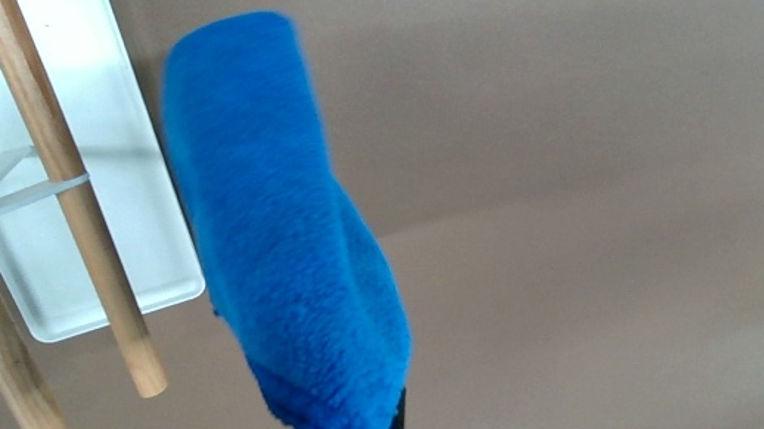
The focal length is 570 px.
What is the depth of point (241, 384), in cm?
42.2
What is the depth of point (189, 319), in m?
0.392
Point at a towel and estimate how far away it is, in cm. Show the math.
Location: (300, 282)
Edge pixels: (207, 284), (364, 222)
Size in the image = √((364 − 207)² + (284 − 222)²) = 169 px
Actual size ≈ 4.0 cm
Depth = focal length × actual size / size in the image = 570 × 4.0 / 169 = 13.5 cm
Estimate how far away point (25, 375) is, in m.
0.243
